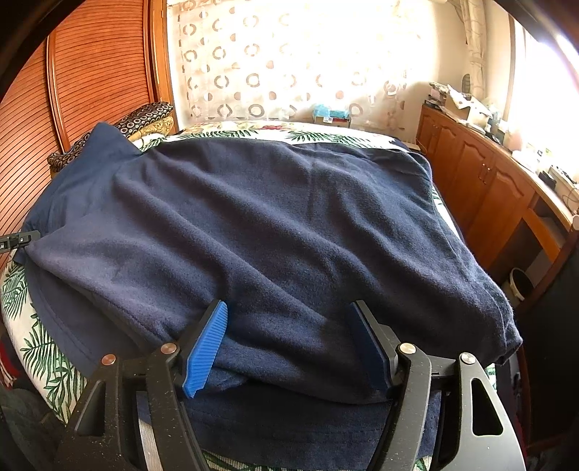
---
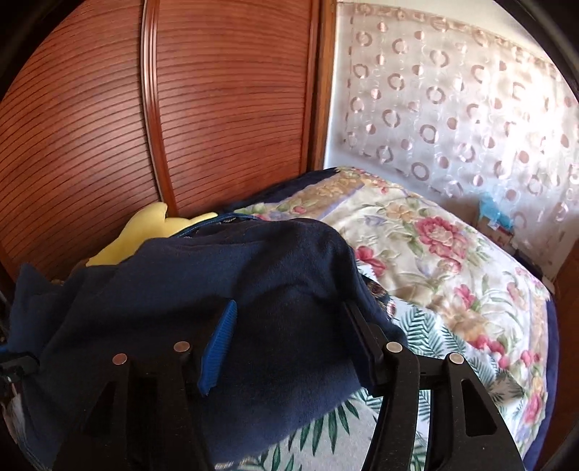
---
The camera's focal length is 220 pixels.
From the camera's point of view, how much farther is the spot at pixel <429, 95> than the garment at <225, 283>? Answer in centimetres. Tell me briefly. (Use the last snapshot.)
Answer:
Just about 91.1cm.
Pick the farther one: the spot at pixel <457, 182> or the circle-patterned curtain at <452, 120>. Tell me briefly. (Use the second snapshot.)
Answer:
The more distant is the spot at pixel <457, 182>.
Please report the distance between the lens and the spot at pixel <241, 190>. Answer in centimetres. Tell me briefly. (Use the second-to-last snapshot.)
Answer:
Around 20.1cm.
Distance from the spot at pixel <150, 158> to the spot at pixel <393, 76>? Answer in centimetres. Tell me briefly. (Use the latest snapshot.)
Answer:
About 161.0cm.
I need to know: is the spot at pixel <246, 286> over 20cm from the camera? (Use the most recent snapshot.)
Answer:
No
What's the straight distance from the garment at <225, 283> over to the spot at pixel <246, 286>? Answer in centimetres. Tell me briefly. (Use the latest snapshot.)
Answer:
1.3cm or so.
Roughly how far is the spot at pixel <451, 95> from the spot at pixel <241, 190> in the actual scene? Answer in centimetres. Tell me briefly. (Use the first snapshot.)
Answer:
185.4cm
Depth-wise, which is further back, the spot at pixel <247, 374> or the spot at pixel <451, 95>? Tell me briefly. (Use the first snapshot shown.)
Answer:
The spot at pixel <451, 95>, it's more distant.
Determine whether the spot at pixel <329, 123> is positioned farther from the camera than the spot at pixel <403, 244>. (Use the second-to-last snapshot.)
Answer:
Yes
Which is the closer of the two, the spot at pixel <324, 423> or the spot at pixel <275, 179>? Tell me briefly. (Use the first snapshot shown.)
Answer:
Should be the spot at pixel <324, 423>.
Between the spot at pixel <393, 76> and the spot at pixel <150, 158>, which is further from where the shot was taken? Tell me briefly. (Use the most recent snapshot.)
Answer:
Farther: the spot at pixel <393, 76>
